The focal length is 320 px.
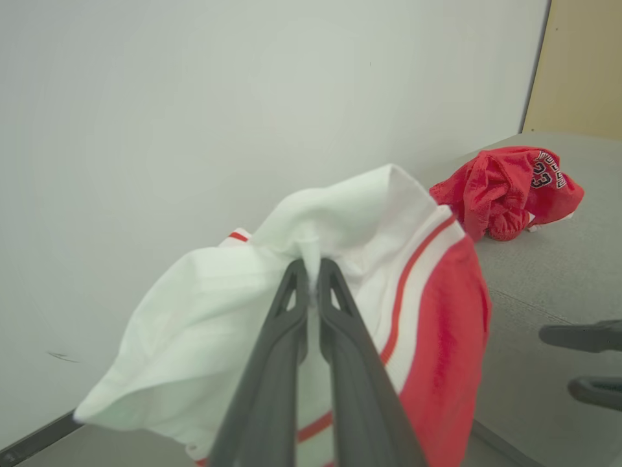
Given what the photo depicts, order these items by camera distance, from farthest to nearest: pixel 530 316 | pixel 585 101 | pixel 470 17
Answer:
1. pixel 585 101
2. pixel 470 17
3. pixel 530 316

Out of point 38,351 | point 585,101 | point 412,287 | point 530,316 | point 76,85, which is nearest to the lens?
point 412,287

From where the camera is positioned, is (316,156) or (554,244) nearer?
(554,244)

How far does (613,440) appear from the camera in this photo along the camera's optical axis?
0.345m

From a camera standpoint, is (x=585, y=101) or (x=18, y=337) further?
(x=585, y=101)

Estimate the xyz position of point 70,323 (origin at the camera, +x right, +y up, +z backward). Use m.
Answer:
(-0.429, -0.162, -0.564)

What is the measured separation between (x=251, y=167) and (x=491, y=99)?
48.15 inches

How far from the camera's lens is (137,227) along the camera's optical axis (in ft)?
1.910

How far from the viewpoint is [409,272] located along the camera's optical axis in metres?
0.122

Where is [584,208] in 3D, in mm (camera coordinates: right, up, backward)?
(468, 42, -515)

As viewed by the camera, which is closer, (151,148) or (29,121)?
(29,121)

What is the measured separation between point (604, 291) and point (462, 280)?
1.263 ft

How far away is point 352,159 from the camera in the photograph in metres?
0.898

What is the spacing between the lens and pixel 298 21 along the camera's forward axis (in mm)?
636

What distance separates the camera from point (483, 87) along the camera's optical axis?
1265 millimetres

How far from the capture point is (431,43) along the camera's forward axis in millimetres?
942

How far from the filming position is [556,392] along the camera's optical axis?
368mm

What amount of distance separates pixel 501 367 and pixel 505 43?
1.410 meters

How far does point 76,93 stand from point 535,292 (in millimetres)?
693

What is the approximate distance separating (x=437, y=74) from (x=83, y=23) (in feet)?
3.208

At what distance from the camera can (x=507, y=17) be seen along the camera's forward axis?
119.9 cm

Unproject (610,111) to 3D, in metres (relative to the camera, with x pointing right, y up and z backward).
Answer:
(1.424, 0.578, -1.395)

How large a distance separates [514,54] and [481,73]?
0.333 metres
